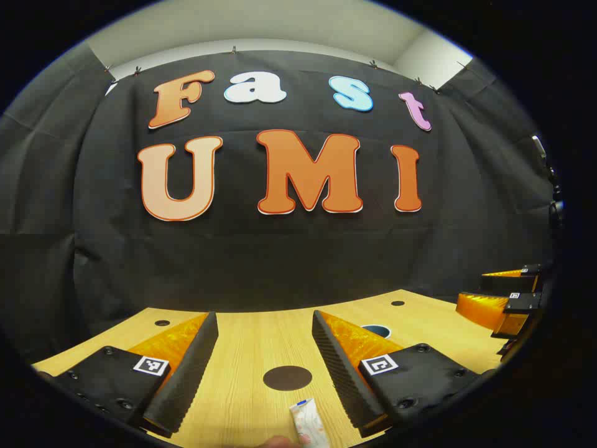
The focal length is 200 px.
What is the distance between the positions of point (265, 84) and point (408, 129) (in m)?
0.705

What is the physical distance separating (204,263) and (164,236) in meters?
0.187

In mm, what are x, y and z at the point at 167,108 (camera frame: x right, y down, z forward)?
(-505, -554, 552)

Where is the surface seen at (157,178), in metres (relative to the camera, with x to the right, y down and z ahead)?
(-0.492, -0.192, 0.558)

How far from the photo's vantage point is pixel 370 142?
75.3 centimetres

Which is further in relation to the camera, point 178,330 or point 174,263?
point 174,263

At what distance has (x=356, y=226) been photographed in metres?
0.747

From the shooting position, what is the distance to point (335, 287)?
740 millimetres

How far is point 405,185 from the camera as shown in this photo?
784 mm

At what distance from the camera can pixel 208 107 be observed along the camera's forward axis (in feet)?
1.974

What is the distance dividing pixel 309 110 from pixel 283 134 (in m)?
0.184

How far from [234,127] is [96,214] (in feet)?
2.006

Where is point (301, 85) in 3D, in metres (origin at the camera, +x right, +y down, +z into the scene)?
(0.047, -0.699, 0.687)

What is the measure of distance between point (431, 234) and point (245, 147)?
93.8 cm

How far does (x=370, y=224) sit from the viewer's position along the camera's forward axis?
0.760 metres

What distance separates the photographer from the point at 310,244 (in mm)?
709

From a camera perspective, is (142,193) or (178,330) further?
(142,193)

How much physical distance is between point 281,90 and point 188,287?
3.190 feet

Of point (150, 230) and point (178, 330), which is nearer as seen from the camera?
point (178, 330)

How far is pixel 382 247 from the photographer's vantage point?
772mm

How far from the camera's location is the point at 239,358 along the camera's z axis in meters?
0.337
